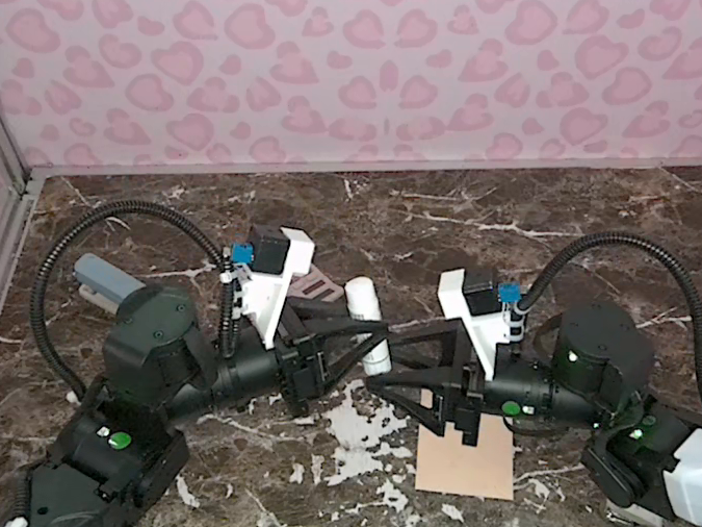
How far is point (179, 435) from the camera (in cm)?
58.0
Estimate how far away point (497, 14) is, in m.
1.068
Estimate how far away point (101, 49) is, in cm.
110.6
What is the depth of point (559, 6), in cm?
105.8
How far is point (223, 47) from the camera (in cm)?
110.3
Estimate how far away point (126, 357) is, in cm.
53.6
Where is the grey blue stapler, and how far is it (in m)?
(104, 284), 1.030 m
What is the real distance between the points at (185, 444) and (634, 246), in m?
0.359
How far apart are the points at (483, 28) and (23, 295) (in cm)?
74.3
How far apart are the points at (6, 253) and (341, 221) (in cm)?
50.3
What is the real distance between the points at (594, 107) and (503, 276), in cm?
30.9
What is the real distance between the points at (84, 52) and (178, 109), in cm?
15.5
